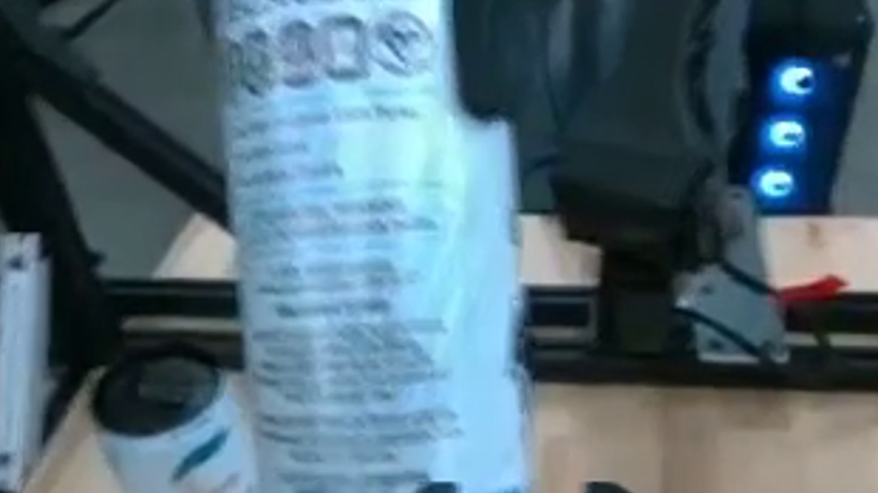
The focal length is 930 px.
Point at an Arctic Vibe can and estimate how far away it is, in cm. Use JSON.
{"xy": [372, 177], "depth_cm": 16.2}
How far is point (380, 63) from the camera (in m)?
0.160
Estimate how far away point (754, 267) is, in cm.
60.2
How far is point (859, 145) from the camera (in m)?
2.334
